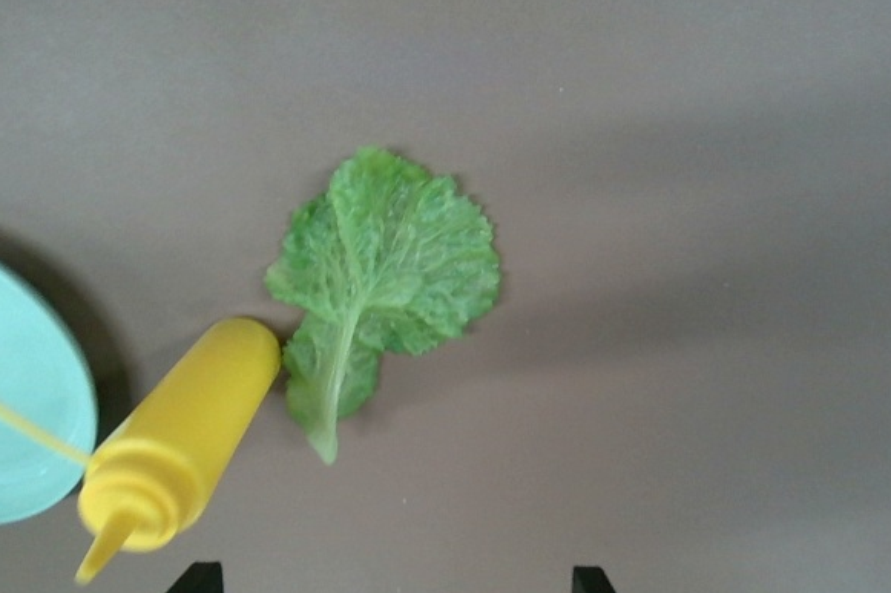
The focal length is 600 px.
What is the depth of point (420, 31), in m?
0.29
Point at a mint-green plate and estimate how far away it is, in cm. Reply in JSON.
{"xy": [3, 477], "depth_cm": 38.6}
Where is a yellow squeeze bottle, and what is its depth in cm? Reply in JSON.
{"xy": [151, 477], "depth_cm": 22.1}
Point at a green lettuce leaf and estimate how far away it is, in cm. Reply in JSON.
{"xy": [388, 262], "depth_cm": 31.5}
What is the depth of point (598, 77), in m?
0.29
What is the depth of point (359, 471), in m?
0.40
